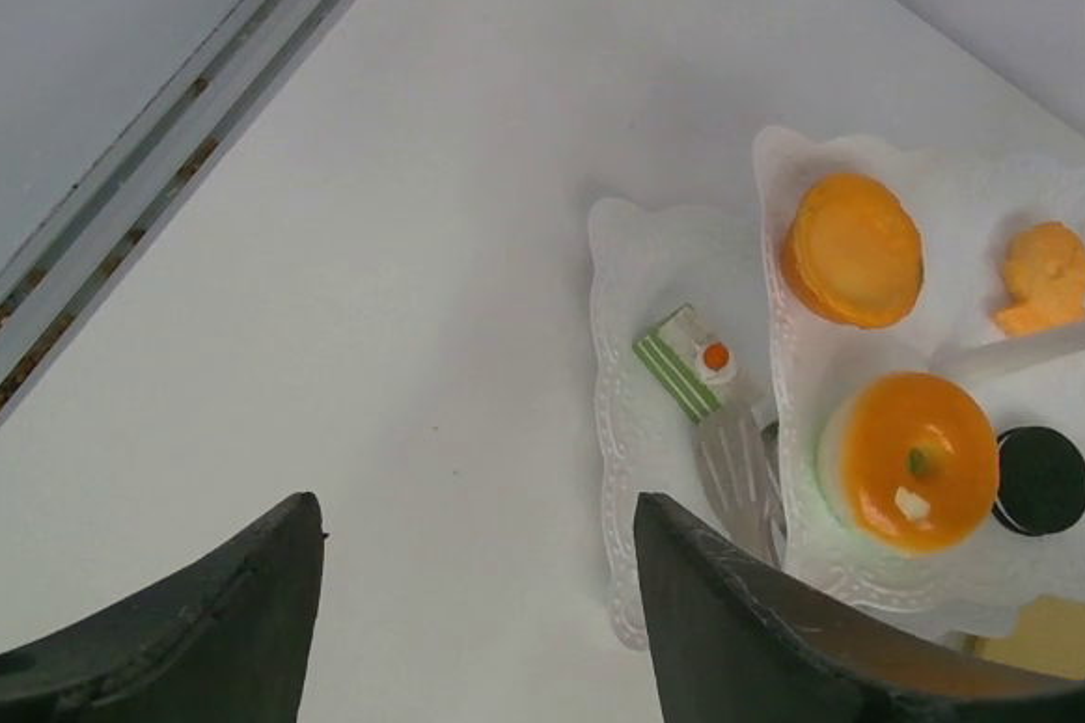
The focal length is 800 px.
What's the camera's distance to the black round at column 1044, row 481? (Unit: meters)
0.330 meters
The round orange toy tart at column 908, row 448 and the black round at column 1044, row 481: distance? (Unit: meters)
0.087 meters
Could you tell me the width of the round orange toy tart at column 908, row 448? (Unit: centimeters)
6.6 centimeters
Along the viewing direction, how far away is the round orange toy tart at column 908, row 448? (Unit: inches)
11.5 inches
